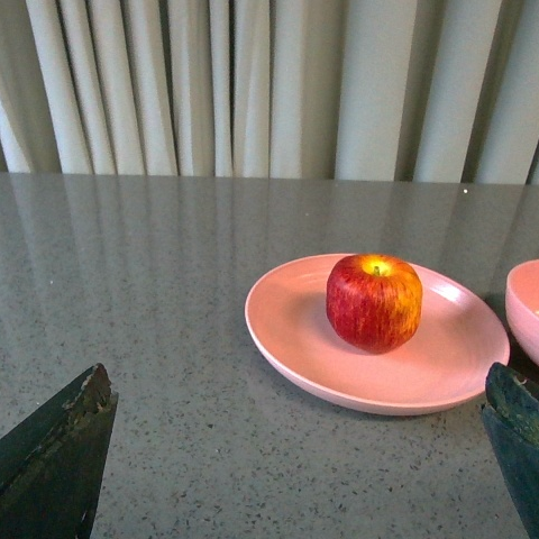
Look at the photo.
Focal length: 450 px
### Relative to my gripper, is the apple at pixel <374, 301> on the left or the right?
right

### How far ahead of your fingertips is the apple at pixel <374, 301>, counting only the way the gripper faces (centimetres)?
about 18 centimetres

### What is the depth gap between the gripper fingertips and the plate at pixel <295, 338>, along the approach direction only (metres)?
about 0.20 metres

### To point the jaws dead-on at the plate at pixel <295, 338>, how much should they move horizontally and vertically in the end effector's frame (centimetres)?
right: 3 centimetres, down: 15 centimetres

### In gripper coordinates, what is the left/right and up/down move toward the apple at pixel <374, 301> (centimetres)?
right: 8 centimetres, down: 10 centimetres

